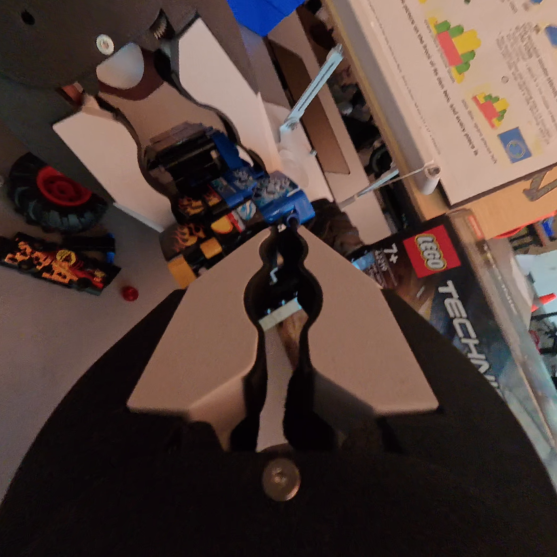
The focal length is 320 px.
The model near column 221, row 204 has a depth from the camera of 150 mm.
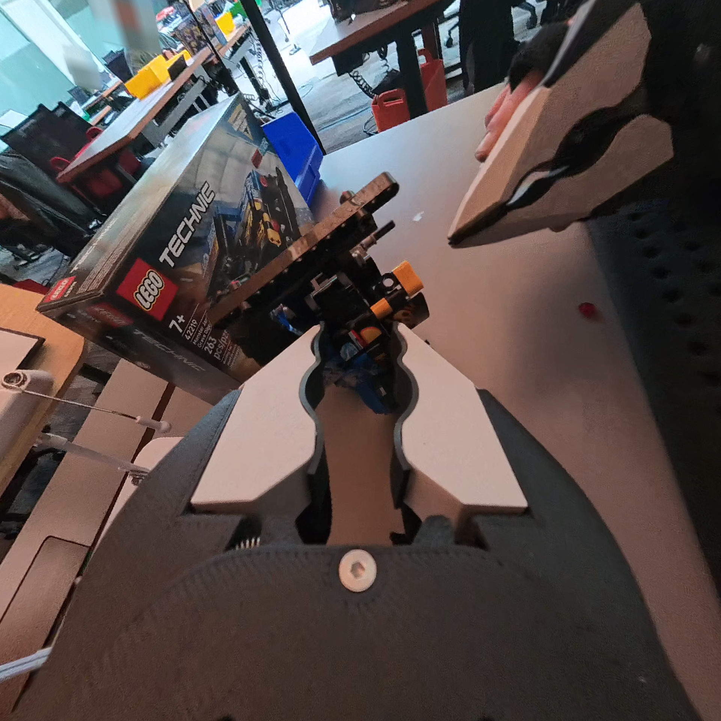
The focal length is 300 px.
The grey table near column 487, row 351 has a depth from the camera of 266 mm.
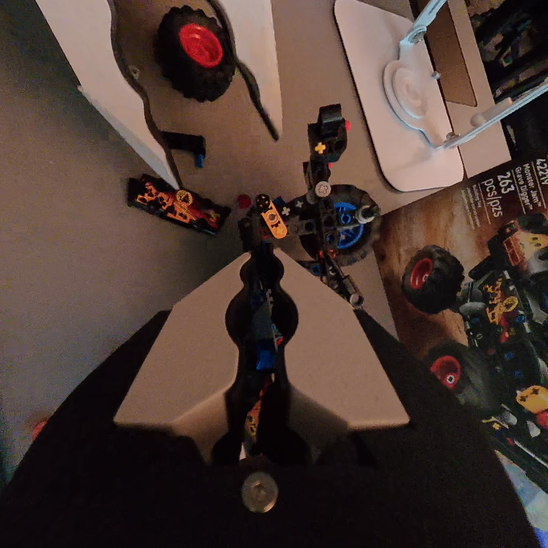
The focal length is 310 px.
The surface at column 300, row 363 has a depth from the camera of 77 mm.
